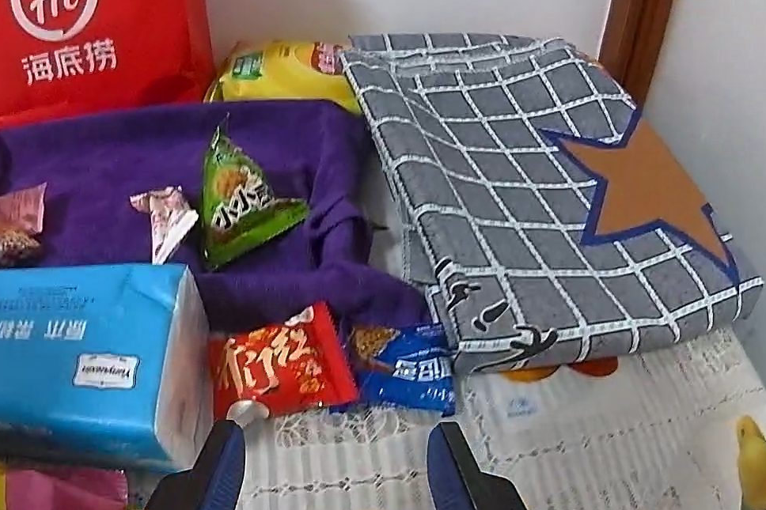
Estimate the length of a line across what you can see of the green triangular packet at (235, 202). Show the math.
Actual span ~ 5.5 cm
Edge pixels: (201, 240), (263, 172)
Span in the image = sqrt((263 - 201)**2 + (240 - 172)**2) = 92 px
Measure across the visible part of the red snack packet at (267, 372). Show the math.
Actual span ~ 6.5 cm
Edge pixels: (214, 389), (344, 350)
Span in the image = sqrt((344 - 214)**2 + (389 - 350)**2) = 136 px
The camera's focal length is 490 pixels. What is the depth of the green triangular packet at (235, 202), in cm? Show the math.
Depth = focal length * actual span / span in the image = 490 * 5.5 / 92 = 29.3 cm
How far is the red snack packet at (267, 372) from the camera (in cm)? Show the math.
Depth = focal length * actual span / span in the image = 490 * 6.5 / 136 = 23.4 cm
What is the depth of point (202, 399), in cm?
22.7
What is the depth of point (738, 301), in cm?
25.7
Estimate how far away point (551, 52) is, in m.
0.375
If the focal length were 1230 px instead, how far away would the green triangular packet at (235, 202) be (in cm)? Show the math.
Depth = focal length * actual span / span in the image = 1230 * 5.5 / 92 = 73.5 cm
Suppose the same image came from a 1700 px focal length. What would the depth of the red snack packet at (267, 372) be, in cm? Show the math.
Depth = focal length * actual span / span in the image = 1700 * 6.5 / 136 = 81.2 cm
